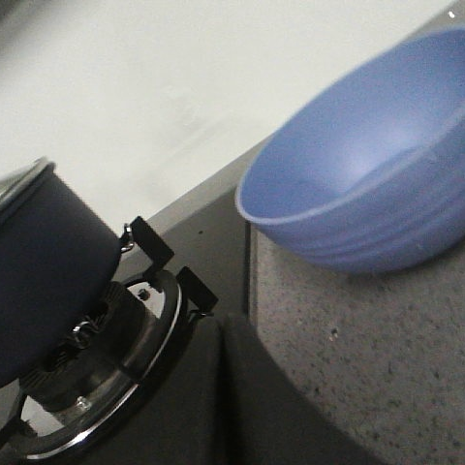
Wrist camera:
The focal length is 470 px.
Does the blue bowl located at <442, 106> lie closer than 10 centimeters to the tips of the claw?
No.
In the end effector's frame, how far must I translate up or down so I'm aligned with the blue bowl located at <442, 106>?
It's 3.7 centimeters up in the gripper's frame.
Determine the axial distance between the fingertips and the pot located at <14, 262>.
Estimated 16.7 centimeters.
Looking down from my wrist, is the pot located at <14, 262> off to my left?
Yes.
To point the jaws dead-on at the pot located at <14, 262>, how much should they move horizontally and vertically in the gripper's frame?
Go 12.7 centimeters left and 5.4 centimeters down.
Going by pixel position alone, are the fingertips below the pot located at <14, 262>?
Yes.
